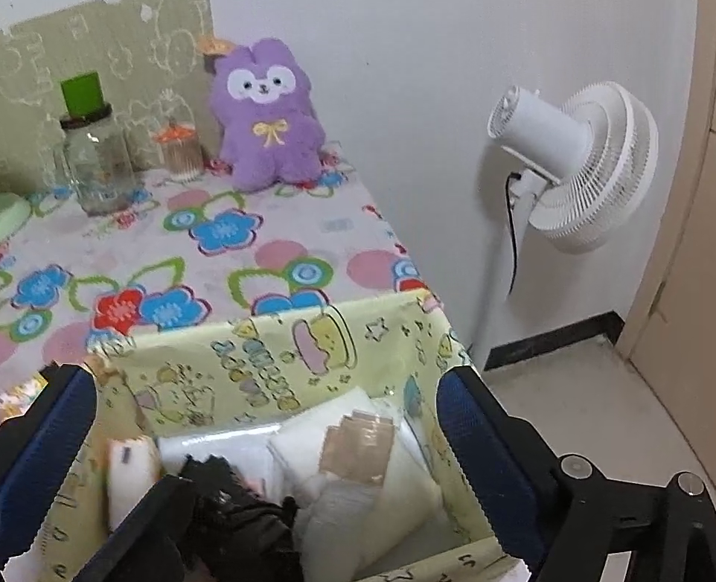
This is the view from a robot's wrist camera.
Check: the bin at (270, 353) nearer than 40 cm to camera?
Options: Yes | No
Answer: Yes
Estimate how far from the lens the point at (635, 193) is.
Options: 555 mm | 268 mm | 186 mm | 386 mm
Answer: 555 mm
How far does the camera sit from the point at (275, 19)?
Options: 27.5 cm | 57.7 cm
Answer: 57.7 cm
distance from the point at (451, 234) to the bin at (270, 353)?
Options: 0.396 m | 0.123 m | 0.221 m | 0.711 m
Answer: 0.711 m
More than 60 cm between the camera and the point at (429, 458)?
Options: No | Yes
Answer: No
